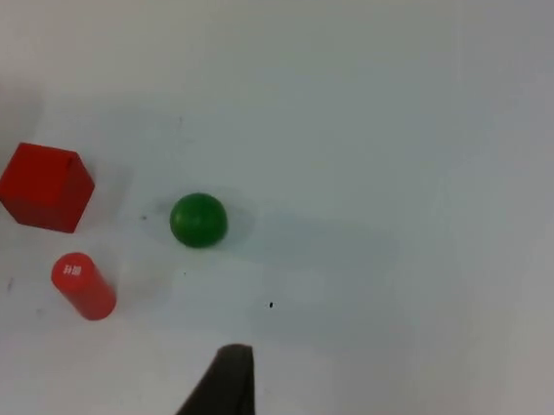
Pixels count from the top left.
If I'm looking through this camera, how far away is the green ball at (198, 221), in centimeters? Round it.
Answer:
About 45 centimeters.
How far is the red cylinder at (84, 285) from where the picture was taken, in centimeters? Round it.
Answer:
That's 40 centimeters.
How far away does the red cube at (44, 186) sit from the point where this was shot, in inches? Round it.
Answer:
About 18 inches from the camera.
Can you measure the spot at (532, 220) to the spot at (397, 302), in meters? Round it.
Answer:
About 0.13 meters, straight-line.
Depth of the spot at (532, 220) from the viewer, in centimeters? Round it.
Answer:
Approximately 48 centimeters.
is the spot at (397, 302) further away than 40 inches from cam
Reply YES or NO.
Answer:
NO
